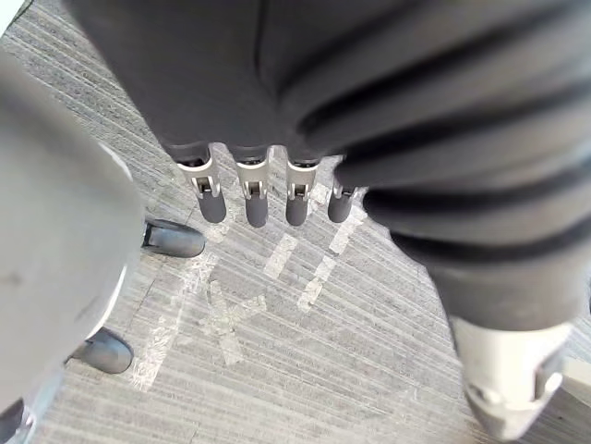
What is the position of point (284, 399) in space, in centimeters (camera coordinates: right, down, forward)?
(-5.1, 43.3, 72.2)

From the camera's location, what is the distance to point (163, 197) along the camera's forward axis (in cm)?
58.8

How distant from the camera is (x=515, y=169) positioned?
0.051m

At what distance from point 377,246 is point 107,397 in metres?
0.713

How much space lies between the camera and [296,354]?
0.720 meters

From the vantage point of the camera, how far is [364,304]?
0.771m

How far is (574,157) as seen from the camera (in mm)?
50

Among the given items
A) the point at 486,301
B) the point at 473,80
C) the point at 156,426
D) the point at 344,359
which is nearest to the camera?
the point at 473,80

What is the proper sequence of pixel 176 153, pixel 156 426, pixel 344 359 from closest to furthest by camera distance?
1. pixel 176 153
2. pixel 156 426
3. pixel 344 359

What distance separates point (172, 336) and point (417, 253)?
67.8 centimetres

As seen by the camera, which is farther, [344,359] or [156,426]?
[344,359]

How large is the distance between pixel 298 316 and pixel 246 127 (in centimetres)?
67.8

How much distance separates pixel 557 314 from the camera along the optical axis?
0.069 m

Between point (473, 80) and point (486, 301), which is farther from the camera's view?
point (486, 301)

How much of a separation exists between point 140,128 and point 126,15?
0.612m

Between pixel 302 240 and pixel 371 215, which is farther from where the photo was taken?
pixel 302 240

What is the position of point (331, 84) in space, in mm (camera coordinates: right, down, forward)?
(5, -29, 56)

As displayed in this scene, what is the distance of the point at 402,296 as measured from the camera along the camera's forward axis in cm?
80.9

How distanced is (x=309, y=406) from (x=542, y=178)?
84.4cm

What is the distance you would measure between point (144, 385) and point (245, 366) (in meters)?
0.218

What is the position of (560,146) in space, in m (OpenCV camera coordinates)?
(0.045, -0.015, 0.049)

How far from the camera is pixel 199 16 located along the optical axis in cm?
5.3

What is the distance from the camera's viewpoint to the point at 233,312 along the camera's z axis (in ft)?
2.168
